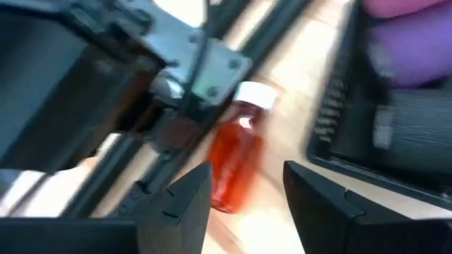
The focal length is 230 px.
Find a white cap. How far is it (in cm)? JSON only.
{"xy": [256, 94], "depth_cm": 18.3}
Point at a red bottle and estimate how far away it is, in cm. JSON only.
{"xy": [234, 157], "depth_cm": 18.1}
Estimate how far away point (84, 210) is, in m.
0.238
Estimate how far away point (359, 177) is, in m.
0.125
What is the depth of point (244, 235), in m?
0.195
